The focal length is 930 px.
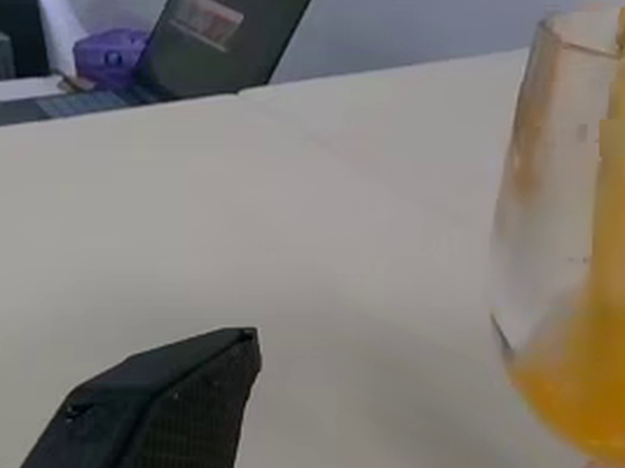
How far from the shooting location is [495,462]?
327 millimetres

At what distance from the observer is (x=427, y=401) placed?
364 millimetres

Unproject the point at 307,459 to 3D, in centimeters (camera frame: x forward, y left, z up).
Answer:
(33.4, 0.1, -8.1)

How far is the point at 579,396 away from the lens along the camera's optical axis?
18.4cm

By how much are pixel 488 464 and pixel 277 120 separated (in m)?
0.427

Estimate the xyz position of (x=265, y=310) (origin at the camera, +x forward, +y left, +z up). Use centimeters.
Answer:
(43.5, 2.0, -3.5)

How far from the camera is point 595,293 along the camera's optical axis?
0.173 m

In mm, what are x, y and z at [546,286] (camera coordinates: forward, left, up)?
(181, -47, -11)

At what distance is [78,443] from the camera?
75 millimetres

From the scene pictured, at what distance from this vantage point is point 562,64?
16.4cm

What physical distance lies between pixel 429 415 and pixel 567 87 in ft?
0.704

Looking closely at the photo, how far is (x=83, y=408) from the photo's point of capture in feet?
0.260

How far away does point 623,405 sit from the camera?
180 millimetres

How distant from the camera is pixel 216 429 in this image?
92 mm
